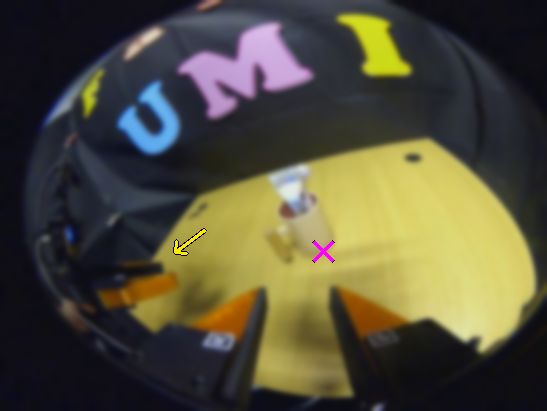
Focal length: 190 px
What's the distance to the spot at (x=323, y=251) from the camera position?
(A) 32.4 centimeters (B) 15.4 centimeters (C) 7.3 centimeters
(A)
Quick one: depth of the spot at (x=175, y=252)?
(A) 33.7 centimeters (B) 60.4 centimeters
(B)
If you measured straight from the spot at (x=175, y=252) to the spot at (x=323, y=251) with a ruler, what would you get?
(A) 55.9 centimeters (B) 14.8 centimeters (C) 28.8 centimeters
(A)
